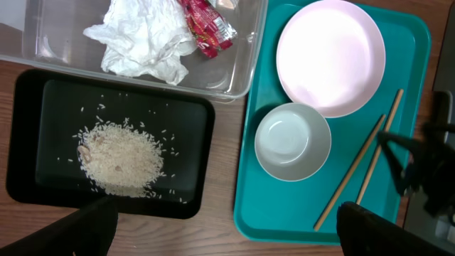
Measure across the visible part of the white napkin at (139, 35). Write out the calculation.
Actual size ~ 15.4 cm
Endpoints: (90, 27), (196, 46)
Apparent size = sqrt((196 - 90)**2 + (46 - 27)**2) = 108 px
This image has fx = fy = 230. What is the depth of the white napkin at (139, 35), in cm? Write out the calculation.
Depth = focal length * actual size / apparent size = 230 * 15.4 / 108 = 32.8 cm
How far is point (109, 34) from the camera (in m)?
0.332
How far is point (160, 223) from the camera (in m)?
0.388
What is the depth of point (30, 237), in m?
0.061
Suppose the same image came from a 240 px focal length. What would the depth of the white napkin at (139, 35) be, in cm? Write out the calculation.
Depth = focal length * actual size / apparent size = 240 * 15.4 / 108 = 34.2 cm
